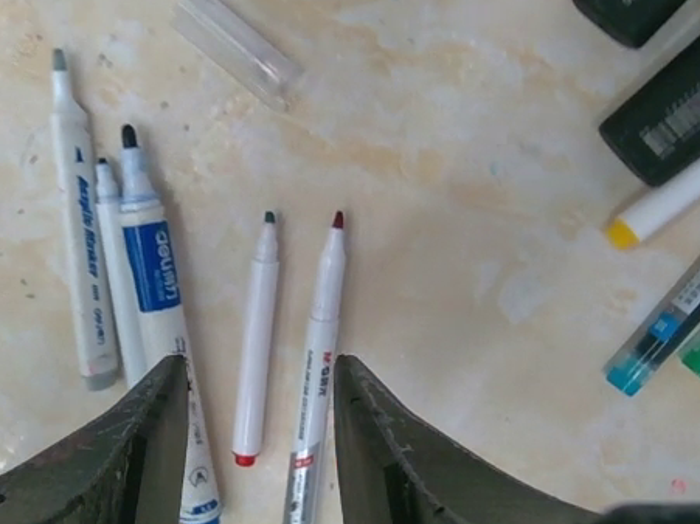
Q1. Depth to the point at <277, 468>, please.
A1. Around 23.2 cm

Q2. Say the depth of the point at <196, 179>.
A2. Around 21.4 cm

Q3. How far does the point at <45, 144> lie from the point of view of this shot?
A3. Around 21.5 cm

